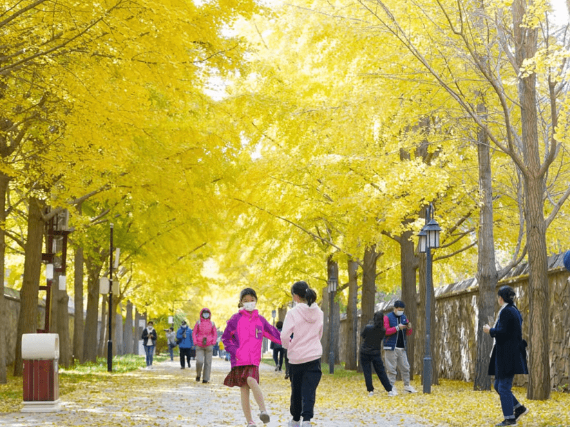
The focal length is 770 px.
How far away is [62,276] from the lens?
67.2ft

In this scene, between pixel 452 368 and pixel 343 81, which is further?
pixel 452 368

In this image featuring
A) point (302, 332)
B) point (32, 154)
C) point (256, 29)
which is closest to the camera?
point (302, 332)

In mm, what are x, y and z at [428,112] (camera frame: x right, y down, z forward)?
(2550, -1799, 13778)

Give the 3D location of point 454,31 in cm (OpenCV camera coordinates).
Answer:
(255, -273, 1158)

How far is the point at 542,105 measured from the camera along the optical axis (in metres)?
16.2

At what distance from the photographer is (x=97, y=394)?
14.3 meters

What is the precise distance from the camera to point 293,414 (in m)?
9.00

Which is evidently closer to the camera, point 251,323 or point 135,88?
point 251,323

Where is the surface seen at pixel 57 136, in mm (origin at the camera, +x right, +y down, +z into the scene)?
(-4148, -1412, 14047)

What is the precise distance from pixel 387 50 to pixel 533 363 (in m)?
5.89

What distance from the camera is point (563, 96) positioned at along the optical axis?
42.8 ft

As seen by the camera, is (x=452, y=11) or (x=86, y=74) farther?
(x=452, y=11)

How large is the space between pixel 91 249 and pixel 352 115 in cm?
1507

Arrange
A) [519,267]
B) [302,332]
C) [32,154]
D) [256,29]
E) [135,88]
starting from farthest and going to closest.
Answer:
[256,29] > [519,267] > [32,154] > [135,88] > [302,332]

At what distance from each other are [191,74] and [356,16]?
137 inches

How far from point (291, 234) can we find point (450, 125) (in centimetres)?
1059

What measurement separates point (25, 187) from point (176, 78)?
781 cm

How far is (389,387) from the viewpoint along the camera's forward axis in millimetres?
14977

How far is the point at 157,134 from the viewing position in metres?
15.9

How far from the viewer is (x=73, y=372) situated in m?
21.1

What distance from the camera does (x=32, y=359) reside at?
11.0m

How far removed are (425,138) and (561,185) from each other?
4256 millimetres
